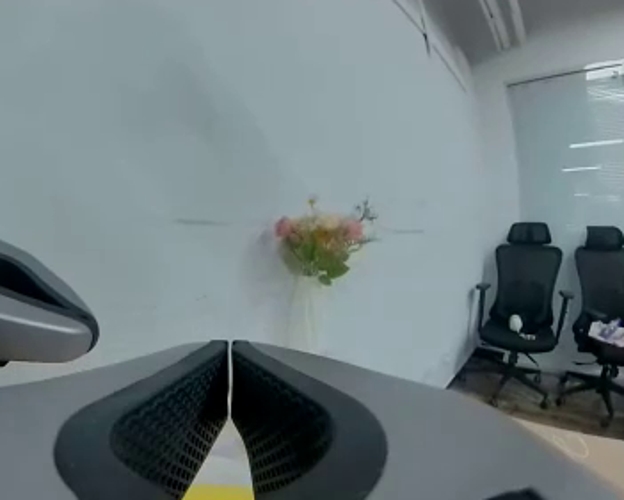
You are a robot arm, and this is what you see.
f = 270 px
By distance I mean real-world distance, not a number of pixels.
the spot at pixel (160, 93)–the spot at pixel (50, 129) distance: 18.6 centimetres.
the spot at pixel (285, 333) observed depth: 59.9 centimetres.
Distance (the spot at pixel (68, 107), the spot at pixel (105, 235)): 20.1 centimetres.
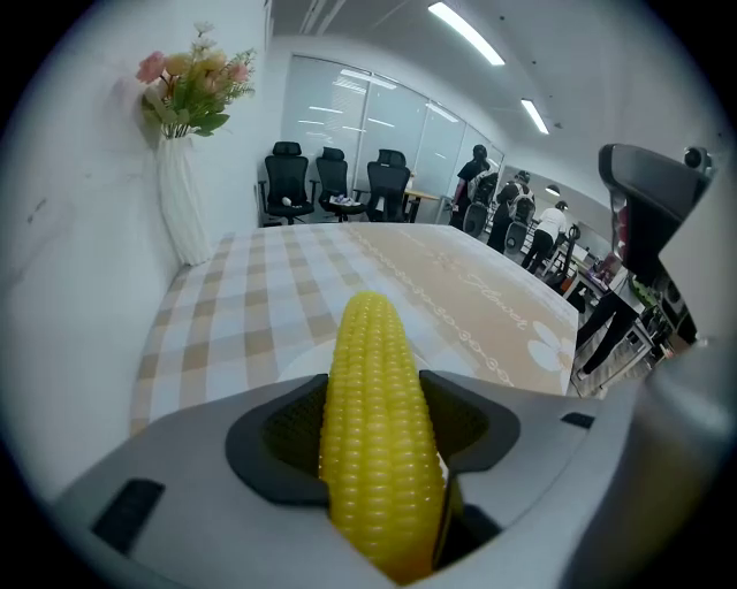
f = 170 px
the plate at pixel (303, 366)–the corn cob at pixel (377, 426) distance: 9.5 centimetres.
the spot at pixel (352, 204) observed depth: 206.5 centimetres.
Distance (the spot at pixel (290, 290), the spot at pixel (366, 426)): 20.5 centimetres.
